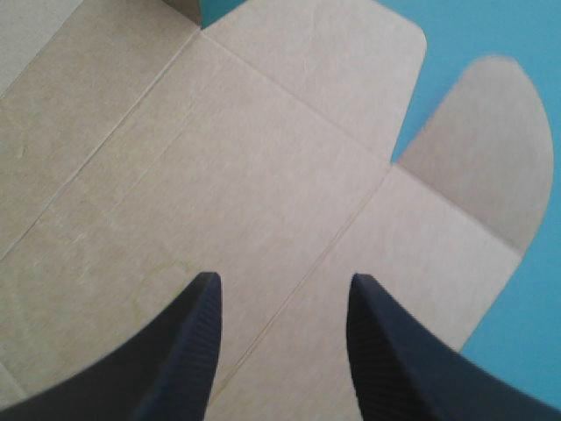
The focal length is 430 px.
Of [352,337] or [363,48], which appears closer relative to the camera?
[352,337]

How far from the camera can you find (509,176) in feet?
0.958

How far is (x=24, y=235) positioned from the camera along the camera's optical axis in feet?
1.012

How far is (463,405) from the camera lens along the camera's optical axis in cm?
6.4

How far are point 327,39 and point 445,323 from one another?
0.714ft

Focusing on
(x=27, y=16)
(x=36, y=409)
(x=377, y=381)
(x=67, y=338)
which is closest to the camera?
(x=36, y=409)

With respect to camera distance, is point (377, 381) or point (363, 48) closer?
point (377, 381)

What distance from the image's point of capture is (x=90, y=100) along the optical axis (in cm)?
33.3

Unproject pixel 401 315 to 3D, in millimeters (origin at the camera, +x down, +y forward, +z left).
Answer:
(27, 95, -27)

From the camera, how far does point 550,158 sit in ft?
0.959

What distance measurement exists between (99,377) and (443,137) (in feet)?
0.924

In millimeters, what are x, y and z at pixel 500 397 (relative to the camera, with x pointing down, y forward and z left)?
(31, 66, -33)

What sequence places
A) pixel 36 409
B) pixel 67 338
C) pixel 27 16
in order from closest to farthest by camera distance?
1. pixel 36 409
2. pixel 67 338
3. pixel 27 16

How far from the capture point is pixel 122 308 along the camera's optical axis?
29.0cm

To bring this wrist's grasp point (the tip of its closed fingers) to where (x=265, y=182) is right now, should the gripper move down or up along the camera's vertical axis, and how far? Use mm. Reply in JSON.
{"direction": "up", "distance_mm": 37}

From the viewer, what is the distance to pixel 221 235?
0.978ft

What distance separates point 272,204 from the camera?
0.301 meters

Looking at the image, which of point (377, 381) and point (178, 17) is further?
point (178, 17)

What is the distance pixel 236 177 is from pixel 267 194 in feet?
0.085

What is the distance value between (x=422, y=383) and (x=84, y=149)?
30.8cm

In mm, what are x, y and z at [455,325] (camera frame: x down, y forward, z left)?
(84, 271, -109)

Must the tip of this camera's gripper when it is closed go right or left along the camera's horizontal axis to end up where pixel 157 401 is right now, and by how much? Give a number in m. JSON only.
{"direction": "left", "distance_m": 0.019}

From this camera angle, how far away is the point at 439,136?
304 mm

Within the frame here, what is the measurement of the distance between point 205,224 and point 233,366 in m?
0.094

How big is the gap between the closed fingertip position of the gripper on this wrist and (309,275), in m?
0.167

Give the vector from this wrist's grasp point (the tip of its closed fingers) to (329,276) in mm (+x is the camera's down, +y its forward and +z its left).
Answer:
(25, 162, -31)

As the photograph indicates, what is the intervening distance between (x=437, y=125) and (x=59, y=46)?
0.977 ft
